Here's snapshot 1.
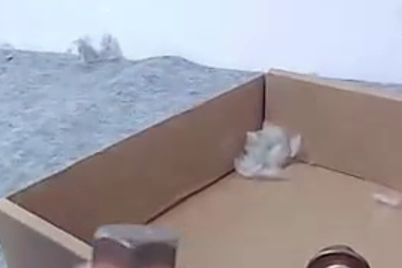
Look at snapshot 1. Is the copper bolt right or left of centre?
Left.
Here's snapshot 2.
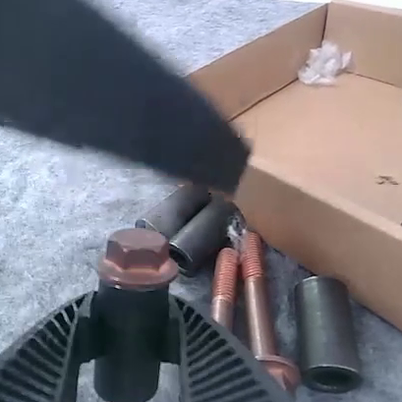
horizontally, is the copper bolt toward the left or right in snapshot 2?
Right.
